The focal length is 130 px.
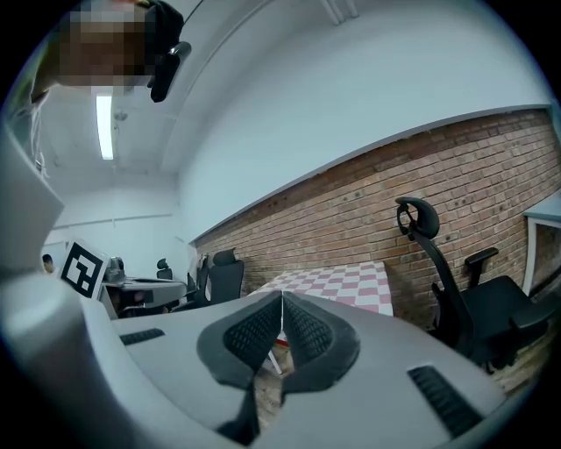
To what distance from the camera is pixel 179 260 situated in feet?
7.690

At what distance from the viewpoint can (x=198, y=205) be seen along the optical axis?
1.896 metres

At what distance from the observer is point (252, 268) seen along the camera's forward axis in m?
1.467

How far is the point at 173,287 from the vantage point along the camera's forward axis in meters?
0.150

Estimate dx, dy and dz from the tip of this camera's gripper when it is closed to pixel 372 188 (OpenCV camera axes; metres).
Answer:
(0.573, -0.277, 0.617)

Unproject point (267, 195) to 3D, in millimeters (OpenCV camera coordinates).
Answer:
(-115, -240, 1056)

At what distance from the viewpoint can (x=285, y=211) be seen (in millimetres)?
1122

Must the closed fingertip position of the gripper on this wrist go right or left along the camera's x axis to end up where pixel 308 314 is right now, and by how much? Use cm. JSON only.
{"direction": "right", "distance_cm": 2.5}

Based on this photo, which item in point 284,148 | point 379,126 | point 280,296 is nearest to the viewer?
point 280,296

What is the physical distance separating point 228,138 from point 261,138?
0.563 m

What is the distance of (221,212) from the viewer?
148.5 cm

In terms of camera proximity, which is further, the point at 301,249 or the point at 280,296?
the point at 301,249

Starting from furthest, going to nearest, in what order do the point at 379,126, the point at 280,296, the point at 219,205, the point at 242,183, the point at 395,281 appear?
the point at 219,205, the point at 242,183, the point at 395,281, the point at 379,126, the point at 280,296

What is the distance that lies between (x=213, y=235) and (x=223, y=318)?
217.6cm

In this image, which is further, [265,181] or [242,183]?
[242,183]

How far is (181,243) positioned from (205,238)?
2.969 ft

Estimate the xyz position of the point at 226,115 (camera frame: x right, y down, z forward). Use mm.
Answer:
(-686, -1357, 1296)

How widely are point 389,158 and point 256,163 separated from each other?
998 mm

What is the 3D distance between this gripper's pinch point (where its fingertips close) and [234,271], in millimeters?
1289

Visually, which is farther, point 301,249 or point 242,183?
point 242,183

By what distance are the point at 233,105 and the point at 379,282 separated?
209.0 cm

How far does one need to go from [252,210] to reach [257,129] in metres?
0.795

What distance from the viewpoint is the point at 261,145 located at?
1022mm

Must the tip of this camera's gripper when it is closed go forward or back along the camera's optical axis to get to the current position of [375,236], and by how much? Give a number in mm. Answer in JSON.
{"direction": "forward", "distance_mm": 632}

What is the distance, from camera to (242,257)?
155.6 cm

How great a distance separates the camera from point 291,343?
0.088 metres

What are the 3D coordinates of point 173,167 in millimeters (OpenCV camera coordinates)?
(-2484, -1326, 2409)
